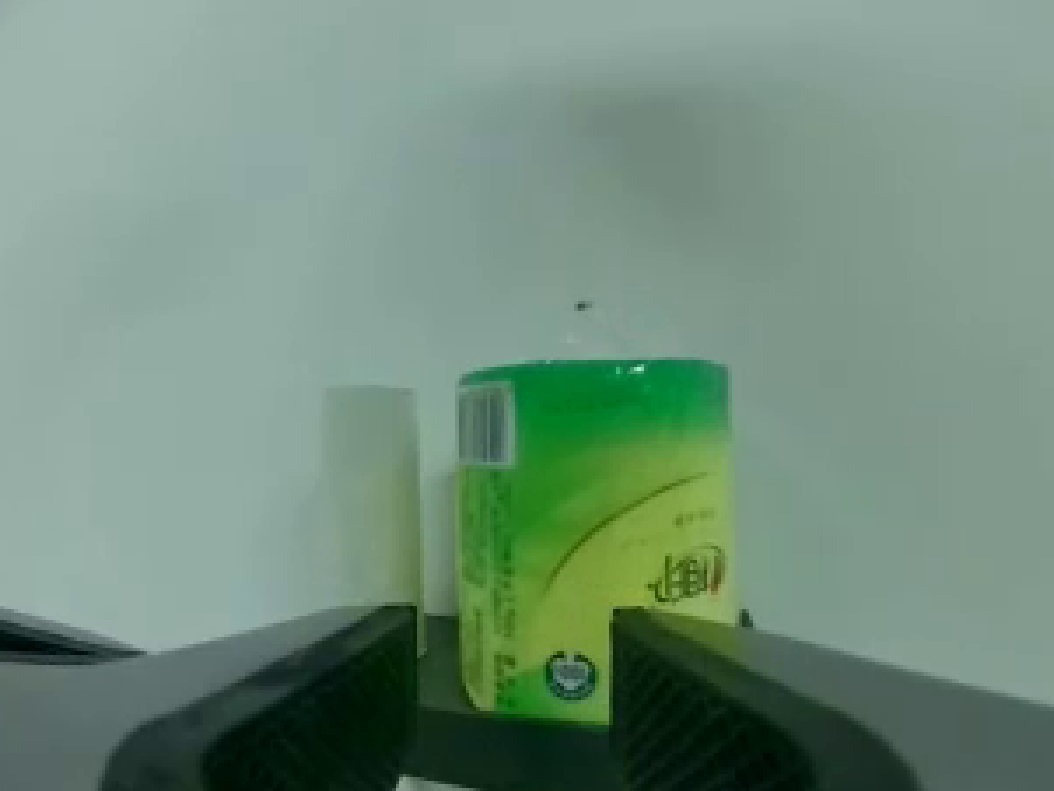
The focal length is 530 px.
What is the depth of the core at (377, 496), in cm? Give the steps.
Physical size ~ 3.1 cm
Endpoints: (328, 498), (419, 495)
Size in pixels = sqrt((419 - 328)**2 + (498 - 495)**2) = 91 px
Distance = focal length * physical size / size in pixels = 530 * 3.1 / 91 = 18.1 cm
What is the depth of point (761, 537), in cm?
18.6
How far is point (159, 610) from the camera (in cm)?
26.7
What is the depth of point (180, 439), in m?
0.282
